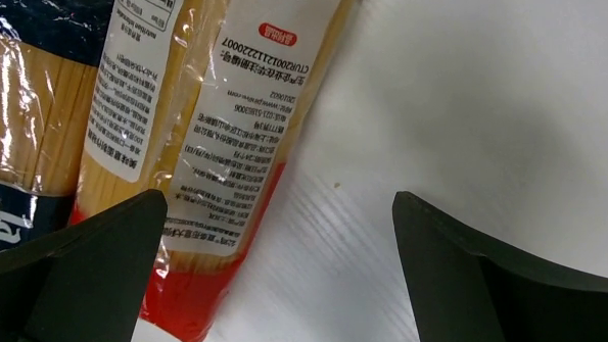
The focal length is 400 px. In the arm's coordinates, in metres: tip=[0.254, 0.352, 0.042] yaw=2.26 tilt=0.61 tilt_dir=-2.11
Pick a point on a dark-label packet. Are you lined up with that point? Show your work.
Dark-label packet: at (8, 90)
Going straight down, the gripper lands at: (293, 176)
Error right in the image ≈ -0.114 m
Error up in the image ≈ 0.037 m
Image right, in the arm's axes = (cos(yaw), sin(yaw)) = (cos(2.26), sin(2.26)) = (-0.636, 0.772)
Image up, in the arm's axes = (-sin(yaw), cos(yaw)) = (-0.772, -0.636)
Move = error right · image right + error up · image up = -0.114 · (-0.636, 0.772) + 0.037 · (-0.772, -0.636) = (0.044, -0.112) m
Target = tip + move = (0.254, 0.352) + (0.044, -0.112) = (0.298, 0.240) m
Length of the move = √(0.044² + (-0.112)²) = 0.120 m
Lined up (within 0.02 m)? 0.120 ≥ 0.02, so no
